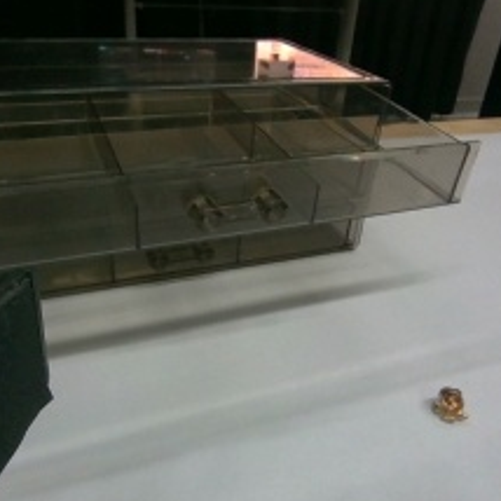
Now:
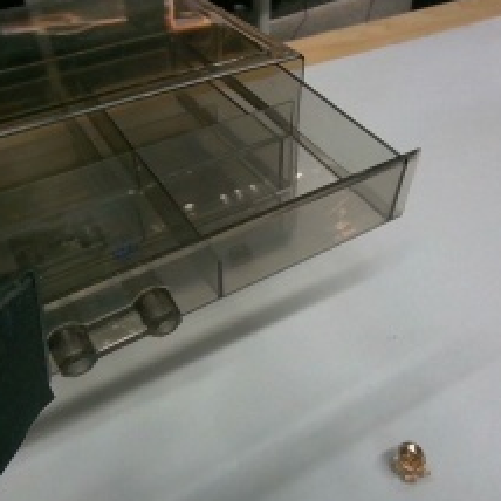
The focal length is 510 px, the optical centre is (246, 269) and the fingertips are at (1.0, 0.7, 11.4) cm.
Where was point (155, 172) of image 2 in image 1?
[264, 130]
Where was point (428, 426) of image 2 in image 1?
[468, 387]
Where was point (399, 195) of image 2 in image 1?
[457, 184]
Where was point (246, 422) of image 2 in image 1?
[308, 359]
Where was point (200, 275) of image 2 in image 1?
[300, 190]
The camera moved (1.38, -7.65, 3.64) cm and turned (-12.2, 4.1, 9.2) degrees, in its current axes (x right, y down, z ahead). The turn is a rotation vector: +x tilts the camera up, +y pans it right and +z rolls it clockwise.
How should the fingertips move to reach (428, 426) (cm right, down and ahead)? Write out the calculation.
Same point in image 1: (468, 387)
Lens distortion: small
Corrected for the turn = (468, 387) rotated by (12.2, -4.1, -9.2) degrees = (429, 243)
Parallax in y = 243 - 426 = -183 px
Pixels from centre = 243 - 269 = -26 px
Depth = (focal length * move down - pixels from centre * move ahead) / parallax = (510 * (-7.65) - (-26) * 3.64) / (-183) = (-3901.5 - (-94.64)) / (-183) = -3806.86 / (-183) = 20.8 cm
Right of the camera = (x - centre x) * depth / focal length = (428 - 246) * 20.8 / 510 = 7.4 cm
Down from the camera = (y - centre y) * depth / focal length = (426 - 269) * 20.8 / 510 = 6.4 cm
Offset = (right, down, depth) - fingertips = (7.4, 6.4, 20.8) - (1.0, 0.7, 11.4) = (6.4, 5.7, 9.4) cm
If I closed now, would that point be between the fingertips? no
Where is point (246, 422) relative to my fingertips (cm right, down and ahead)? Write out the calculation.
Same point in image 1: (308, 359)
Lens distortion: small
Corrected for the turn = (308, 359) rotated by (12.2, -4.1, -9.2) degrees = (275, 242)
Parallax in y = 242 - 422 = -180 px
Pixels from centre = 242 - 269 = -27 px
Depth = (focal length * move down - pixels from centre * move ahead) / parallax = (510 * (-7.65) - (-27) * 3.64) / (-180) = (-3901.5 - (-98.28)) / (-180) = -3803.22 / (-180) = 21.1 cm
Right of the camera = (x - centre x) * depth / focal length = (246 - 246) * 21.1 / 510 = 0.0 cm
Down from the camera = (y - centre y) * depth / focal length = (422 - 269) * 21.1 / 510 = 6.3 cm
Offset = (right, down, depth) - fingertips = (0.0, 6.3, 21.1) - (1.0, 0.7, 11.4) = (-1.0, 5.6, 9.7) cm
If I closed now, would that point be between the fingertips? no
